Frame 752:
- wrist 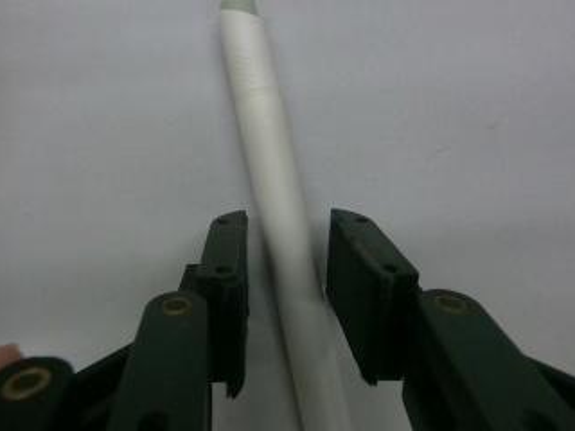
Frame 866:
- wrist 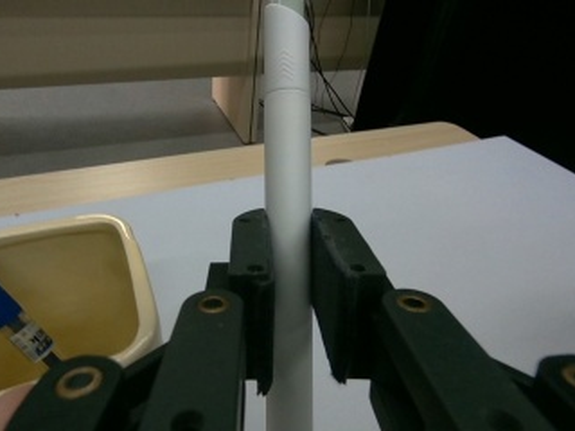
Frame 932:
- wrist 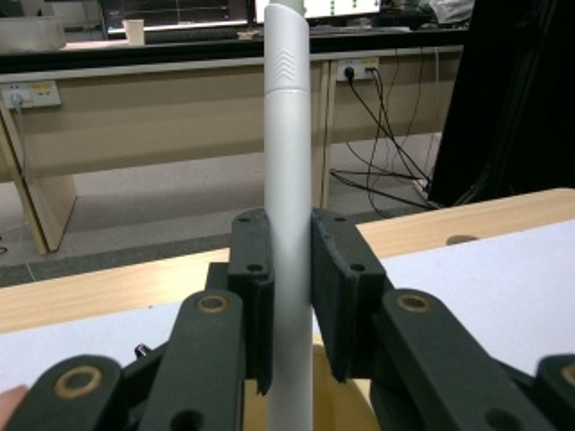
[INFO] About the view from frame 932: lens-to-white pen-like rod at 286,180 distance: 9.3 centimetres
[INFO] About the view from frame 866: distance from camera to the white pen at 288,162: 9.2 centimetres
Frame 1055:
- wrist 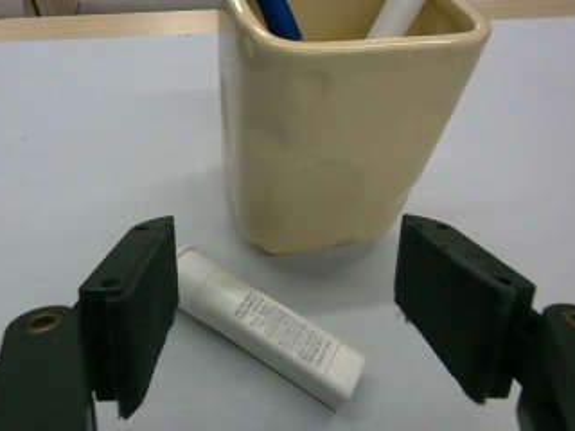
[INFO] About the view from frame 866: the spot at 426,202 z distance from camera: 41.8 centimetres
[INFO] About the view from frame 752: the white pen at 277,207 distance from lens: 10.7 centimetres
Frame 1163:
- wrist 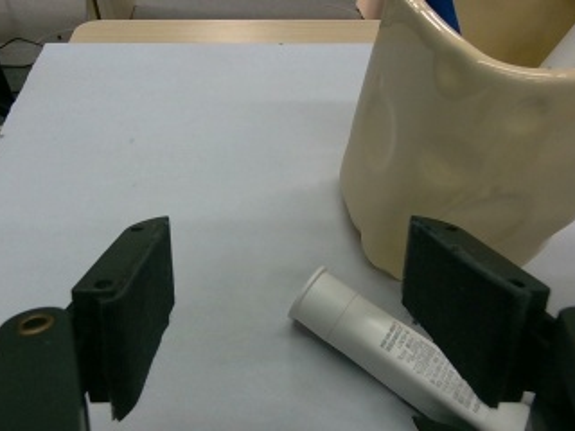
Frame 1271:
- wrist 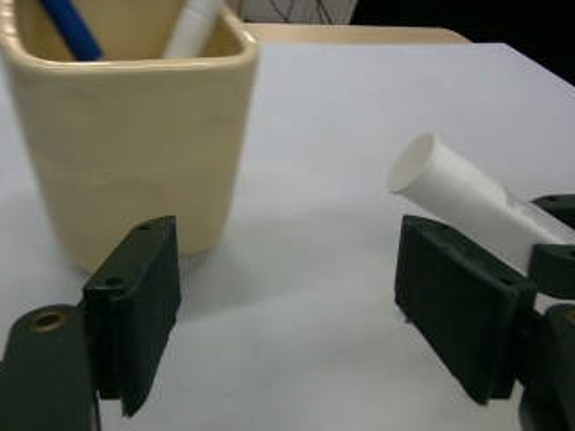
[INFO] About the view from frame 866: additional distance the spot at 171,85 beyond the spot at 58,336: 215.4 centimetres
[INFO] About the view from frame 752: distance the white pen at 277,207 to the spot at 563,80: 9.9 centimetres
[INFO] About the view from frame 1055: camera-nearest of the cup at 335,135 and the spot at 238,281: The cup at 335,135
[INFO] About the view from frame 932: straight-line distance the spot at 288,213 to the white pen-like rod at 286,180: 0.8 centimetres
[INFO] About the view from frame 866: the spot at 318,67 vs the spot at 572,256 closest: The spot at 572,256
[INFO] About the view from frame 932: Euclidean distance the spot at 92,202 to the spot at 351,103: 139.4 centimetres
